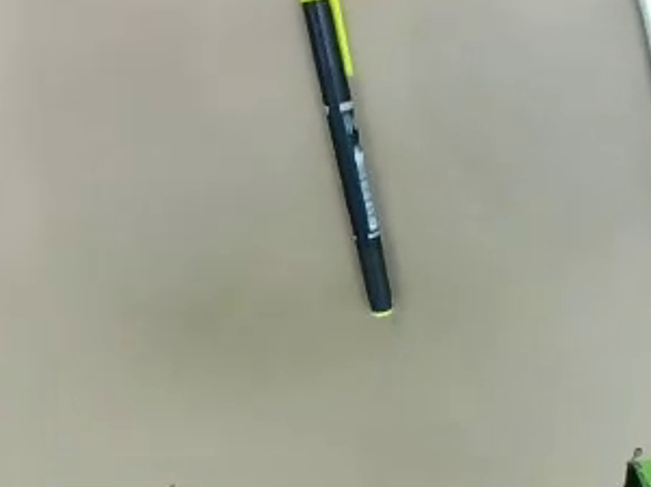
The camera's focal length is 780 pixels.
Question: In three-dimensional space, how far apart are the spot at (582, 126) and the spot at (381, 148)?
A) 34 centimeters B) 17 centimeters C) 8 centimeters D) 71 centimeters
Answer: C)

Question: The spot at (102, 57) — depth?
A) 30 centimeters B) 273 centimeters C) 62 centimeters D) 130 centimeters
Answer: A)

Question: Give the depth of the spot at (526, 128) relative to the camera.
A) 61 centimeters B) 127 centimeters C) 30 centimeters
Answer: C)

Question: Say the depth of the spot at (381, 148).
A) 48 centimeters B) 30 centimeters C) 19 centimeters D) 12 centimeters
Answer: B)

